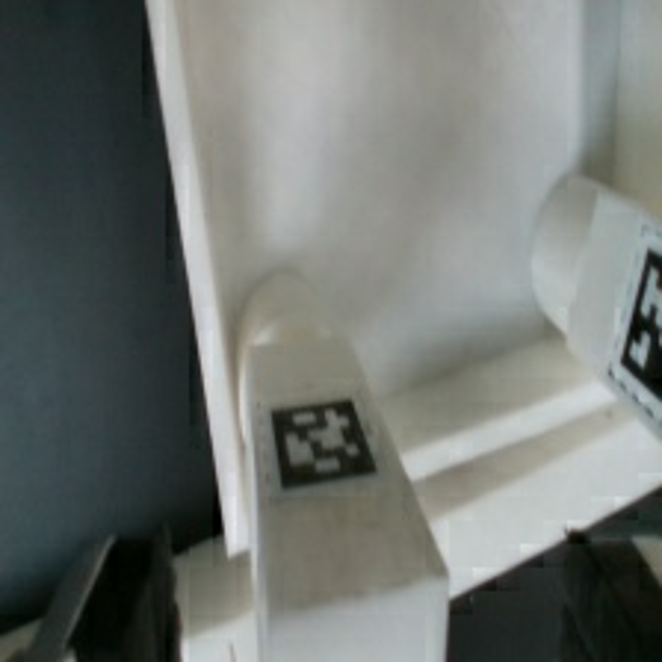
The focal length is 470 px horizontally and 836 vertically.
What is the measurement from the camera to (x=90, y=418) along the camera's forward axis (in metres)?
0.164

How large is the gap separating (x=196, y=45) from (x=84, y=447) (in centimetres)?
8.9

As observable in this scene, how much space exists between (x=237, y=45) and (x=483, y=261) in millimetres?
101

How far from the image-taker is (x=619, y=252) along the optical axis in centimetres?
15.2

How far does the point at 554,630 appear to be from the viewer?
0.233 metres

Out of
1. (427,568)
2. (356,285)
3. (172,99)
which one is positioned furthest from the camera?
(356,285)

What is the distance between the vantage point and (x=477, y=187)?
17.5 cm

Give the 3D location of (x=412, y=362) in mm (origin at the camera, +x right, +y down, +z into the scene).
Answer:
(30, 8, 183)

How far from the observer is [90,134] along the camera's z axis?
147 millimetres

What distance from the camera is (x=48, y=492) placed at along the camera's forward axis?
16.6 cm

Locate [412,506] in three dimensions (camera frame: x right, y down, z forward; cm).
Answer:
(1.4, 1.9, 8.8)

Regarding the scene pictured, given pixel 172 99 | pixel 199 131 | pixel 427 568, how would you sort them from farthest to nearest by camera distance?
pixel 199 131
pixel 172 99
pixel 427 568

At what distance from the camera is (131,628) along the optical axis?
70mm

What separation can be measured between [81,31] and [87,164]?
22mm

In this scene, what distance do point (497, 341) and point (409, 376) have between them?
3.8 centimetres

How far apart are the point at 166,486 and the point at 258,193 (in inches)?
2.82

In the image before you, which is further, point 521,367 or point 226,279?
point 521,367

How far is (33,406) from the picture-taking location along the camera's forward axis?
15.9cm

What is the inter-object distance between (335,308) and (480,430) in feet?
0.186

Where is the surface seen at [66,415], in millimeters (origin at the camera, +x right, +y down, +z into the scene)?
(-93, 17, 162)

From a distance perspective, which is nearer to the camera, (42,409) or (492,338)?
(42,409)

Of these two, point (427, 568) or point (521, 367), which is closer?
point (427, 568)

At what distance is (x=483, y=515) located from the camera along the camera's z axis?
0.170 meters
